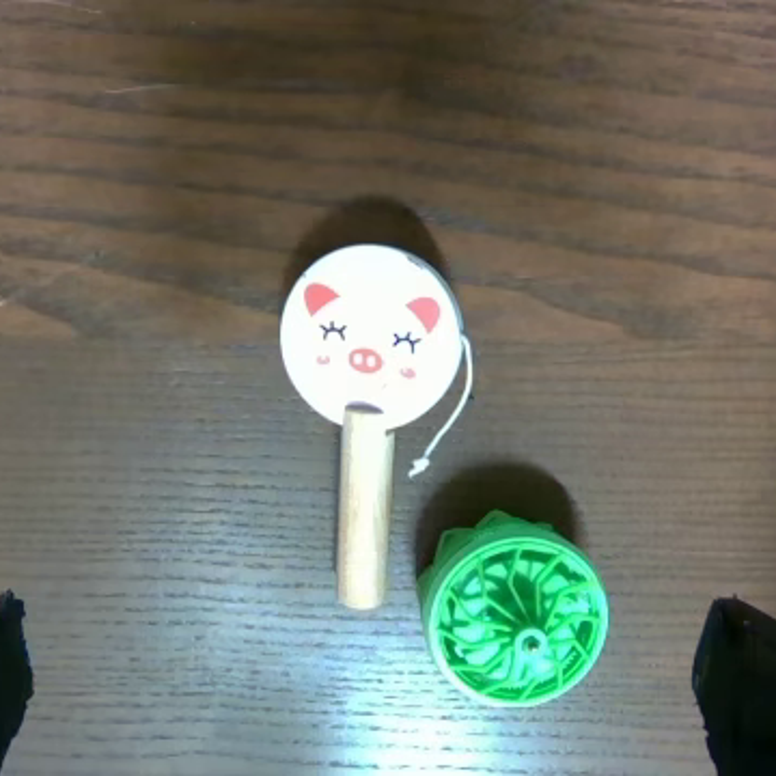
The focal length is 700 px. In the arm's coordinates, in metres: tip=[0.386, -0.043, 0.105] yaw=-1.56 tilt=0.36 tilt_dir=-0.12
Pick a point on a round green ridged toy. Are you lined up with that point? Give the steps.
Round green ridged toy: at (511, 593)
Where the gripper would land: (330, 462)
Offset right in the image ~ 0.049 m
Offset up in the image ~ -0.032 m
Image right, in the arm's axes = (cos(yaw), sin(yaw)) = (cos(-1.56), sin(-1.56)) = (0.011, -1.000)
Image up, in the arm's axes = (-sin(yaw), cos(yaw)) = (1.000, 0.011)
Move = offset right * image right + offset up * image up = 0.049 * (0.011, -1.000) + (-0.032) * (1.000, 0.011) = (-0.031, -0.049) m
New position = tip + move = (0.386, -0.043) + (-0.031, -0.049) = (0.355, -0.092) m
Length of the move = sqrt((-0.031)**2 + (-0.049)**2) = 0.058 m
Lined up (within 0.02 m)? 0.058 >= 0.02, so no
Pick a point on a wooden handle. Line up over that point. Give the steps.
Wooden handle: at (369, 440)
Where the gripper would land: (330, 462)
Offset right in the image ~ 0.010 m
Offset up in the image ~ 0.010 m
Image right, in the arm's axes = (cos(yaw), sin(yaw)) = (cos(-1.56), sin(-1.56)) = (0.011, -1.000)
Image up, in the arm's axes = (-sin(yaw), cos(yaw)) = (1.000, 0.011)
Move = offset right * image right + offset up * image up = 0.010 * (0.011, -1.000) + 0.010 * (1.000, 0.011) = (0.010, -0.010) m
New position = tip + move = (0.386, -0.043) + (0.010, -0.010) = (0.396, -0.053) m
Length of the move = sqrt(0.010**2 + (-0.010)**2) = 0.014 m
Lined up already (within 0.02 m)? 0.014 < 0.02, so yes
